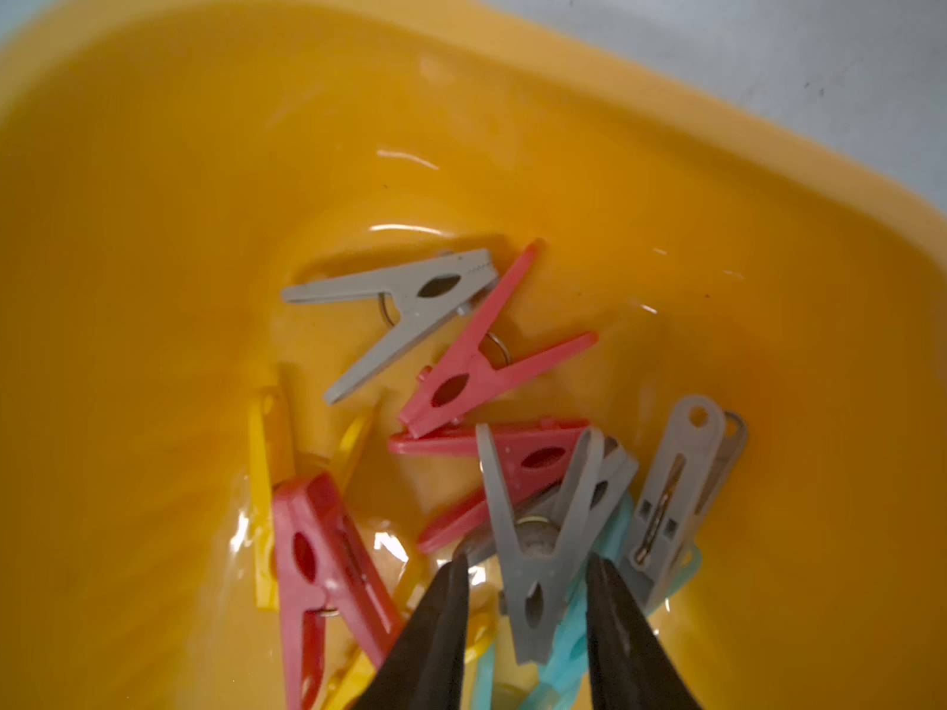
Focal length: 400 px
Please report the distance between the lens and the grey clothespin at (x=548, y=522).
10 centimeters
